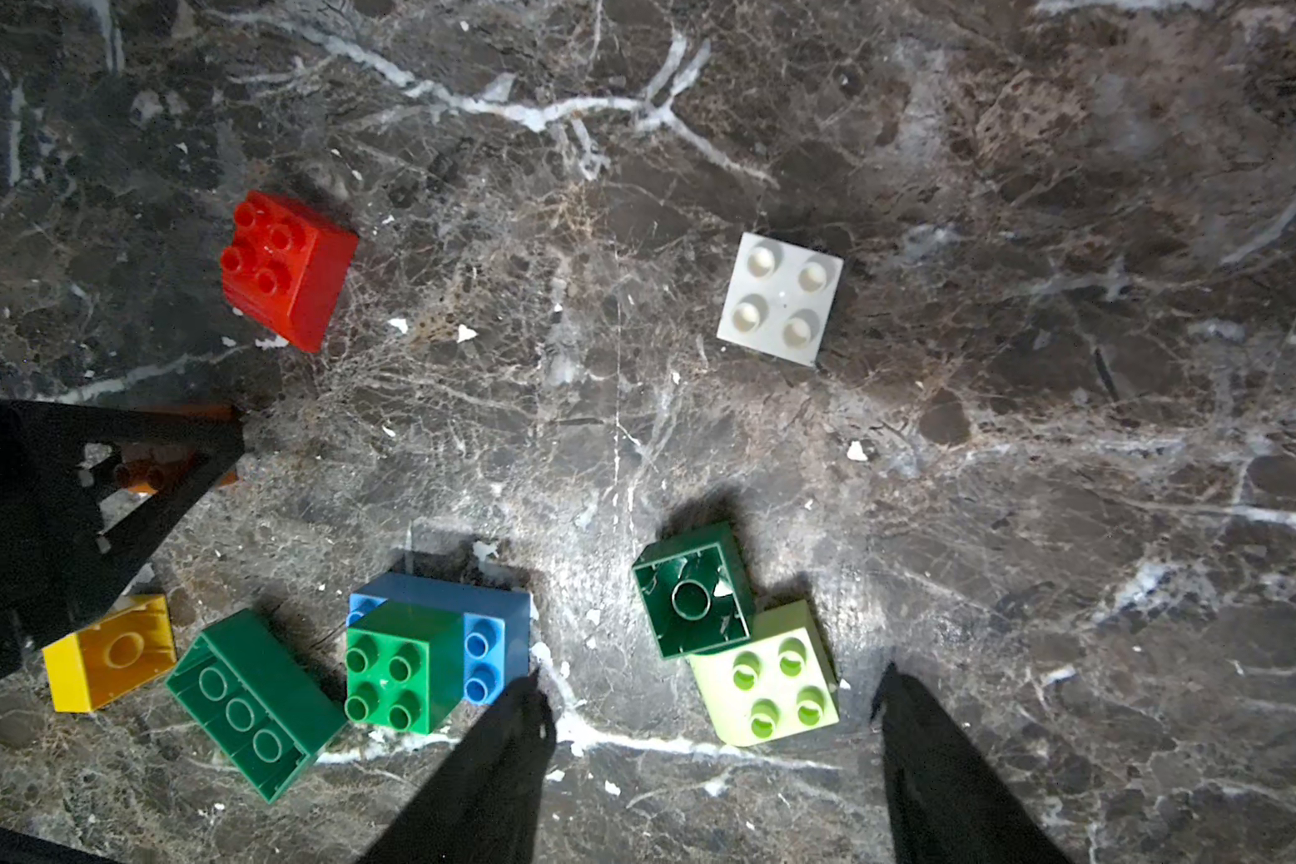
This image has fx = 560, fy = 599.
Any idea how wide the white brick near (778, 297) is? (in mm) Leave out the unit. 32
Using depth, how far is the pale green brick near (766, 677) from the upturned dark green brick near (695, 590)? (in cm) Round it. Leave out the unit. 3
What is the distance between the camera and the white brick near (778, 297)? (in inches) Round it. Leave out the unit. 7
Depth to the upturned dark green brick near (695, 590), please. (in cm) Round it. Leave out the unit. 19
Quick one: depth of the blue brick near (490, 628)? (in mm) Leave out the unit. 202
